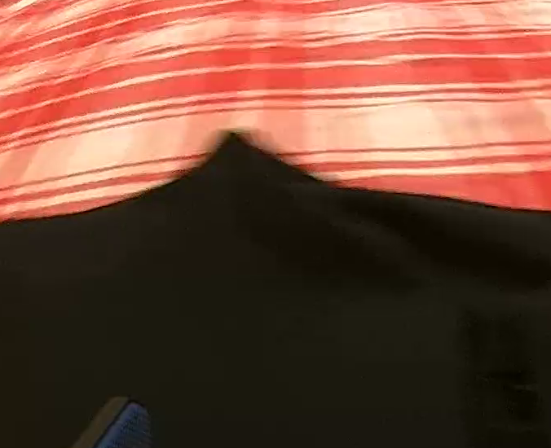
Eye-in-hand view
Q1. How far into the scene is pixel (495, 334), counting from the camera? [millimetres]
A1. Approximately 134 mm.

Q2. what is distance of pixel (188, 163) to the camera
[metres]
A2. Approximately 0.240 m.

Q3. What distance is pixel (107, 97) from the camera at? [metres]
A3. Approximately 0.318 m.

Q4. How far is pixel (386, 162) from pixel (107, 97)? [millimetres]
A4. Approximately 199 mm.

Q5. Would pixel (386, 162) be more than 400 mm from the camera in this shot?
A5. No.

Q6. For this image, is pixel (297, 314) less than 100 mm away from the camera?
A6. No.

